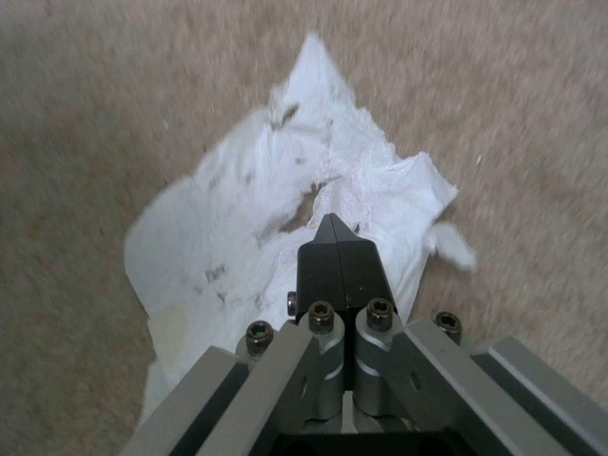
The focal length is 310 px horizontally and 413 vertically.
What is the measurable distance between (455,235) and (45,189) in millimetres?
188

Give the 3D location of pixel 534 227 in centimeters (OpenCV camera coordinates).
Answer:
(9.9, 0.0, 13.3)

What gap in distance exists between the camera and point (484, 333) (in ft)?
0.40

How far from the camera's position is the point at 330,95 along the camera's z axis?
0.486 feet

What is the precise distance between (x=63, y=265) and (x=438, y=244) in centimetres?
16.6

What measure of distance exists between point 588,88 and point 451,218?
8.9 centimetres

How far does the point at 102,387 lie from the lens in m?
0.12

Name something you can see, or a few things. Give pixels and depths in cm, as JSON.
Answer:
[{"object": "torn wad", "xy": [253, 209], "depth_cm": 13.8}]

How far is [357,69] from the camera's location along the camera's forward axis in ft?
0.50

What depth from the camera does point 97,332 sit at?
129 mm

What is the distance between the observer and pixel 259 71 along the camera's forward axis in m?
0.15

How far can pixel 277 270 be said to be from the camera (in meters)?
0.14

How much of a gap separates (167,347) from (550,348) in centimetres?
15.5

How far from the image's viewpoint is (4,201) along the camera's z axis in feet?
0.47

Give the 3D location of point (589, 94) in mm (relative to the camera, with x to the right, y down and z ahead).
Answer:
(137, -48, 148)
